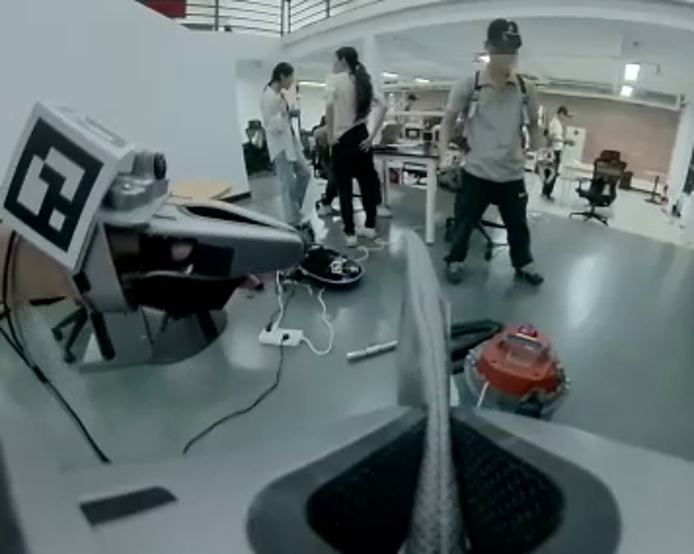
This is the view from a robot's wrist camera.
**Question:** Can you tell me whether the spot at x=328, y=203 or the spot at x=644, y=272 is closer to the camera?
**Answer:** The spot at x=644, y=272

**Question:** What's the camera depth reading for the spot near x=519, y=367?
**Answer:** 2.2 ft

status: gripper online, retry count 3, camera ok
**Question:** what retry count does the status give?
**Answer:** The retry count is 3.

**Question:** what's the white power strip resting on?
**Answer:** The white power strip is on the floor.

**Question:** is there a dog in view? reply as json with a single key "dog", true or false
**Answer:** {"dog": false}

**Question:** Estimate depth: the spot at x=223, y=90.
**Answer:** 12.6 ft

**Question:** I need the actual distance from the spot at x=644, y=272 to the spot near x=519, y=367, not the on-screen one.
**Answer:** 7.3 ft

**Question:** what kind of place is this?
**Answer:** It looks like a large indoor lab or workshop with a smooth grey-green floor.

